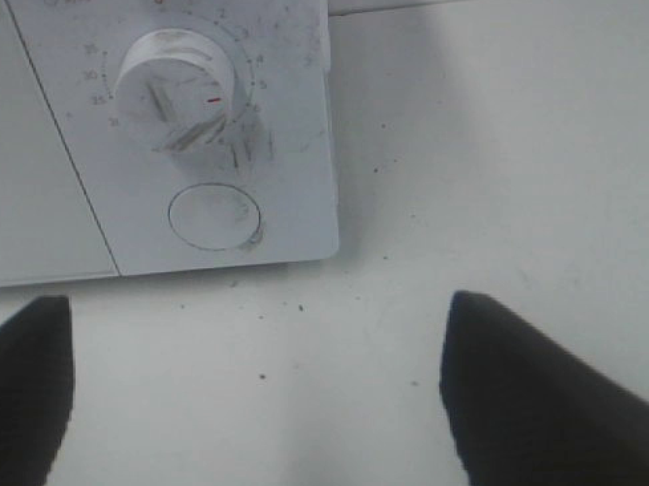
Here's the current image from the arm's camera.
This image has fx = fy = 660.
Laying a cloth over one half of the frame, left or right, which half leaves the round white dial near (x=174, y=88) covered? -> Left.
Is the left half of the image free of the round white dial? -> No.
